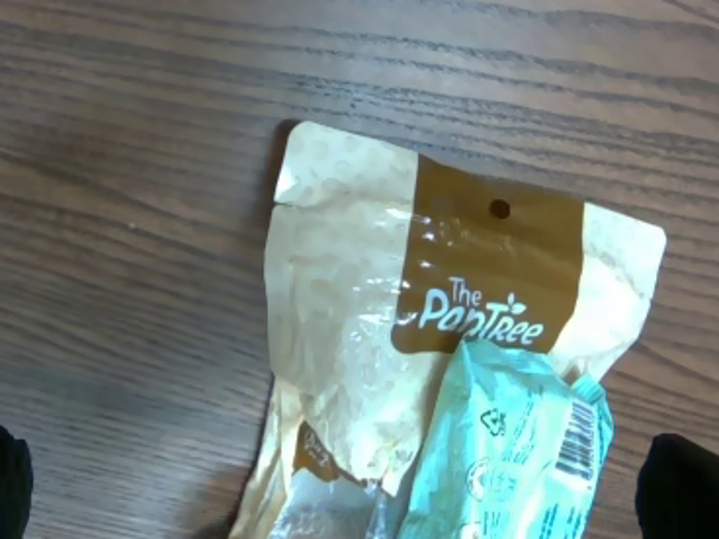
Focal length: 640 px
**How far does the camera sit from point (208, 98)?**
around 208 millimetres

**Measure how far point (530, 413) and point (40, 137) are from each other.**
around 184 millimetres

**What's the distance from my viewpoint to point (40, 137)?**
around 202 millimetres

**Estimate the distance from the camera to point (0, 405).**
around 223 millimetres

**Looking at this photo, is point (381, 485) farther from the camera than point (630, 514)? Yes or no?**
no

**What distance separates point (479, 364) from the camera?**
around 204 millimetres

